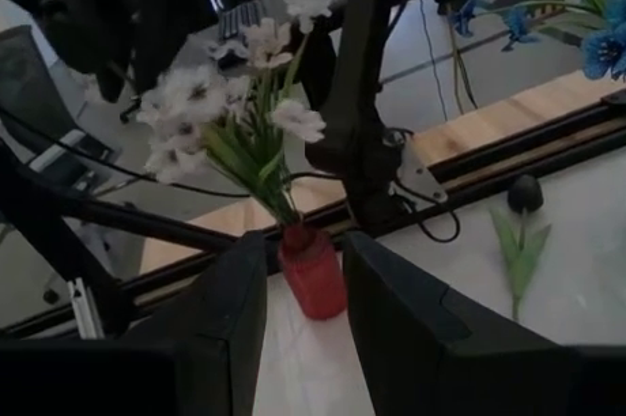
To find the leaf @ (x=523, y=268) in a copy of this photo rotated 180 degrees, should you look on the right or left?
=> left
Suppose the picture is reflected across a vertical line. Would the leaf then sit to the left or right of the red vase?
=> left
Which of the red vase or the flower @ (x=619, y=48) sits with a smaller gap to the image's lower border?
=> the red vase
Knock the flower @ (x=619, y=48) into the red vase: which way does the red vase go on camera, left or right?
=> left
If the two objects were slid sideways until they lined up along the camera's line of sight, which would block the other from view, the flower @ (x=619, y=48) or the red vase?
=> the flower
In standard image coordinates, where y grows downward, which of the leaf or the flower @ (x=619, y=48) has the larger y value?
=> the leaf
